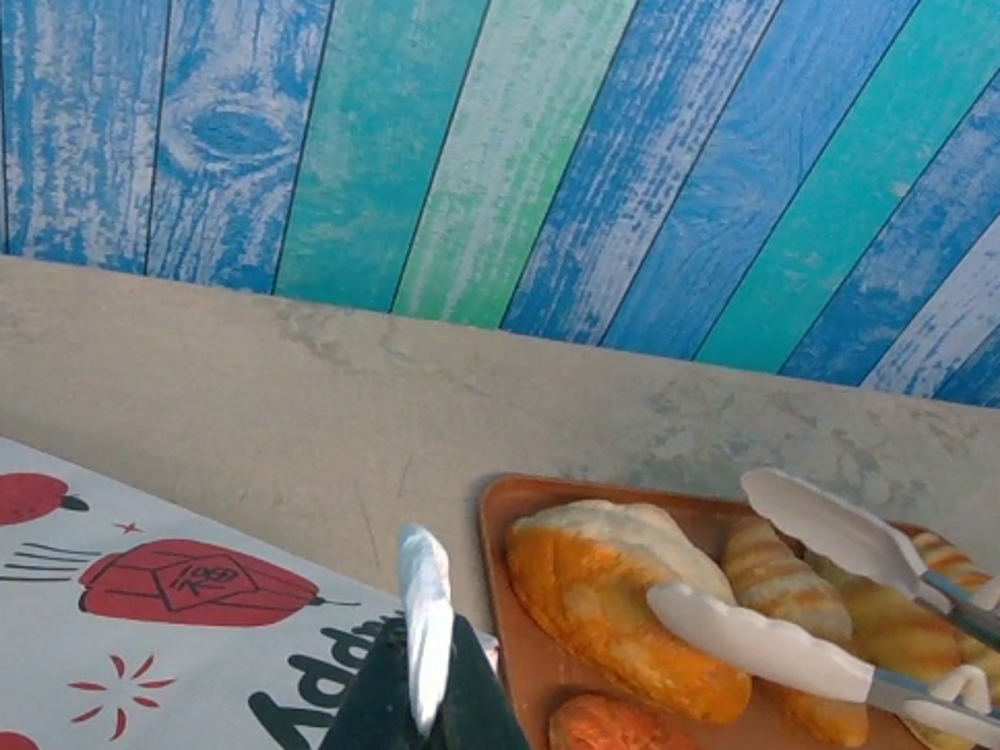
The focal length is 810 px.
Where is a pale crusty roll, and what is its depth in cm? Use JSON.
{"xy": [587, 558], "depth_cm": 42.6}
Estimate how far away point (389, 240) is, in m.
0.610
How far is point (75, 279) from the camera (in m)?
0.556
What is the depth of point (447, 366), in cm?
60.0
